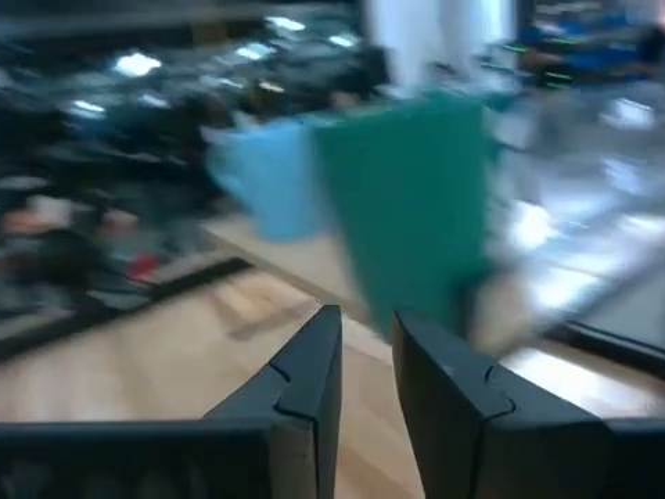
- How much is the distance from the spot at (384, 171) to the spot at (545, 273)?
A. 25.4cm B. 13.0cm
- B.
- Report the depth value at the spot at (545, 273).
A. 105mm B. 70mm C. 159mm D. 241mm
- D.
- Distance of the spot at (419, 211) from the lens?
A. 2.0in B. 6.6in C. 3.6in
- B.
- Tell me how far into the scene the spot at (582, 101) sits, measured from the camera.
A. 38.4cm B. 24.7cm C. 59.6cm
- B.
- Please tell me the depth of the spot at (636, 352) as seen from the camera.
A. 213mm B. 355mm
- B.
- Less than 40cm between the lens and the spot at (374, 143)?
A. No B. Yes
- B.
